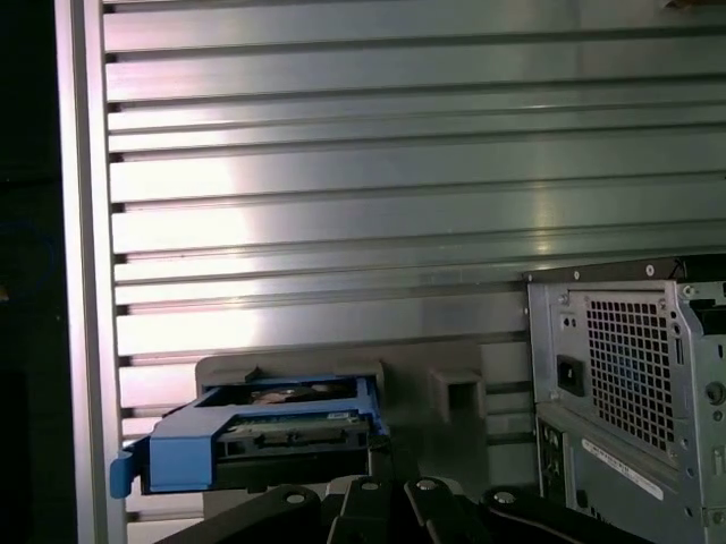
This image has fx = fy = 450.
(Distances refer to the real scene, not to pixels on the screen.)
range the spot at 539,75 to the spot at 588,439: 27.4 cm
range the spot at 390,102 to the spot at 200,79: 15.1 cm
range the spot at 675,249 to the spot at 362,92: 28.0 cm
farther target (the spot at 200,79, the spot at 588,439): the spot at 200,79
